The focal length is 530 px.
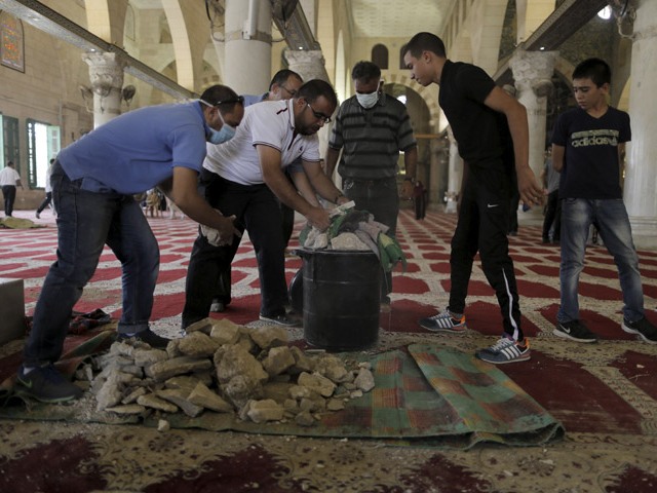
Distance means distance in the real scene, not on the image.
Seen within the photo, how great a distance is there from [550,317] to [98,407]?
9.47ft

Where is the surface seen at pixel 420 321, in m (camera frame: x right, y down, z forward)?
(0.58, 0.48, 3.31)

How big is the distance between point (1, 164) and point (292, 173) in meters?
17.4

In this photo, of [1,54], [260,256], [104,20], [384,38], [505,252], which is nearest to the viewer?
[505,252]

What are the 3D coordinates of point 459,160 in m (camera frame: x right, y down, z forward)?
(4.91, -3.21, 19.70)

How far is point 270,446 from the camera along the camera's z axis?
1731 millimetres

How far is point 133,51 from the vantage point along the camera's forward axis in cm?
2328

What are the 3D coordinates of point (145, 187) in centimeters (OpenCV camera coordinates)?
(-77, -25, 222)

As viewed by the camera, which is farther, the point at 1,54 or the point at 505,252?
the point at 1,54

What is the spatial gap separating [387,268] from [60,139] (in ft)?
65.4

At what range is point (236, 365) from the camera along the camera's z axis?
2010mm

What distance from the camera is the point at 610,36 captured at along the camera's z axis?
17.1 meters

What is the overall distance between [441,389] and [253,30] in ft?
18.2

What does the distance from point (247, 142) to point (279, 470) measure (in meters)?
1.97

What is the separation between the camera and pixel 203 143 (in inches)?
84.8

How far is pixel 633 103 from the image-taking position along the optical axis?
7.45m

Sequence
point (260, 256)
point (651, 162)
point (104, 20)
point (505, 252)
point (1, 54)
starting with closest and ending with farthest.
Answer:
point (505, 252), point (260, 256), point (651, 162), point (104, 20), point (1, 54)

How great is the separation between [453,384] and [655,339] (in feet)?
5.27

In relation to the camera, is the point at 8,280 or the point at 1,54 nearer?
the point at 8,280

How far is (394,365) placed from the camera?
95.1 inches

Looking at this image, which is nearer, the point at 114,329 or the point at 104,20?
the point at 114,329

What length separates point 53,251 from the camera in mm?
7184

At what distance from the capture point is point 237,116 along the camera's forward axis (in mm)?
2357
